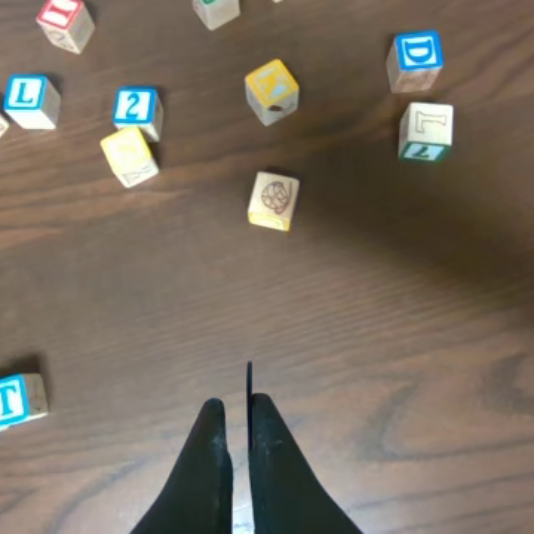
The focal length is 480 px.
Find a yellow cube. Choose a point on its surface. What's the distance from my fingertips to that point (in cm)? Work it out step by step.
Where the fingertips would meet: pixel (226, 442), depth ≈ 9.5 cm
Yellow cube: pixel (128, 150), depth ≈ 35.1 cm
Ahead = object depth − fingertip depth = 35.1 − 9.5 = 25.6 cm
Right of the fingertips ≈ -7.2 cm
Down from the fingertips ≈ -11.9 cm
Distance = √(ahead² + right² + down²) = √(25.6² + (-7.2)² + (-11.9)²) = 29.1 cm
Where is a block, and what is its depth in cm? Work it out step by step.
Position in the image: (272, 91)
Edges: (258, 68), (285, 114)
Size in pixels = √((285 − 258)² + (114 − 68)²) = 53 px
Actual size ≈ 3.9 cm
Depth = focal length × actual size / size in pixels = 480 × 3.9 / 53 = 35.3 cm
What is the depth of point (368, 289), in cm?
34.7
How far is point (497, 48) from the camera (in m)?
0.38
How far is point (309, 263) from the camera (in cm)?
35.4
